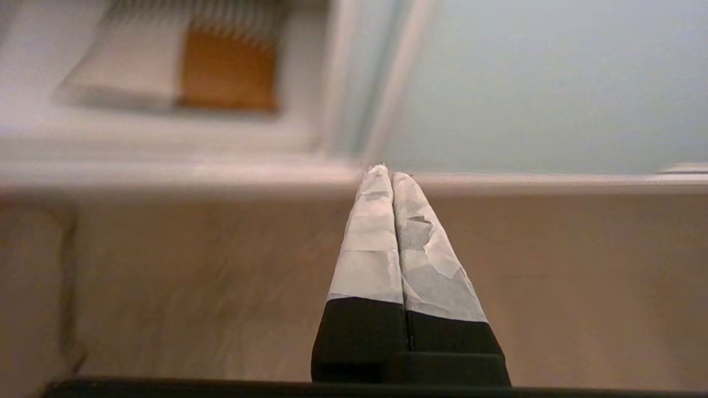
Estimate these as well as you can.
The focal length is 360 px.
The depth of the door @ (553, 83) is 608 mm.
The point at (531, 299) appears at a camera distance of 886 mm.
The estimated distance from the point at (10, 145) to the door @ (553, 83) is 1104 mm.
